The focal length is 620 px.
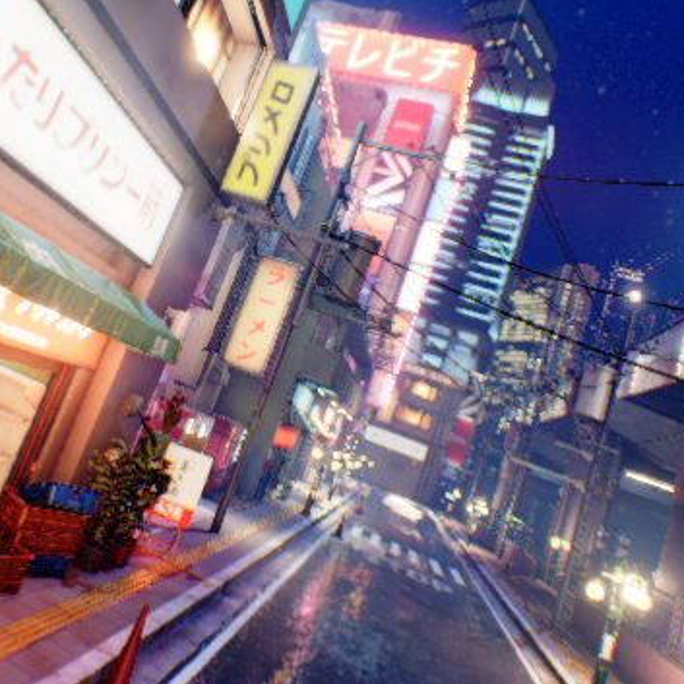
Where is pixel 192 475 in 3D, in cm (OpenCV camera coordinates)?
(-261, 222, 1058)

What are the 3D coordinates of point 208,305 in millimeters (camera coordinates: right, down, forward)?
(-3325, -920, 14736)

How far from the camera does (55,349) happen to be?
7054 mm

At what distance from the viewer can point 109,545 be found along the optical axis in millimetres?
8497

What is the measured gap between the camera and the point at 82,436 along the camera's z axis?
26.9 feet

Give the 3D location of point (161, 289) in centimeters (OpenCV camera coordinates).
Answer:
(-270, -78, 883)

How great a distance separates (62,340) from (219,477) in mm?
12771

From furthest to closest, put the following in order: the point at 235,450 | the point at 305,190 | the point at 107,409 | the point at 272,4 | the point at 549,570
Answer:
the point at 549,570
the point at 305,190
the point at 235,450
the point at 272,4
the point at 107,409

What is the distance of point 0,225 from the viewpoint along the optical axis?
4.63 meters

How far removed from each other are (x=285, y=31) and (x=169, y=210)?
412cm

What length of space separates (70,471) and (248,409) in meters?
13.1

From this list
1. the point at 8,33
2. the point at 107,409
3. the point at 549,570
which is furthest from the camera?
the point at 549,570

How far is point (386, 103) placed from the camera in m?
44.2

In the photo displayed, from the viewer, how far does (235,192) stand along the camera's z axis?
9662 millimetres

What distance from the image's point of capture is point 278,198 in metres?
17.5

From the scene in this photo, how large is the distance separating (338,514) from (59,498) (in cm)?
2185

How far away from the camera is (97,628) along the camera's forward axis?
21.9 ft

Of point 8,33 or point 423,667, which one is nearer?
point 8,33

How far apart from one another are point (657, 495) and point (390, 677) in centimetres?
4846

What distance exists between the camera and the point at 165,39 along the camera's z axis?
262 inches

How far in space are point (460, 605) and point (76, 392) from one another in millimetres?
14207

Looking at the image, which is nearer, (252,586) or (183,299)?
(183,299)

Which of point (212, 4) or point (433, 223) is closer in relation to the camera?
point (212, 4)
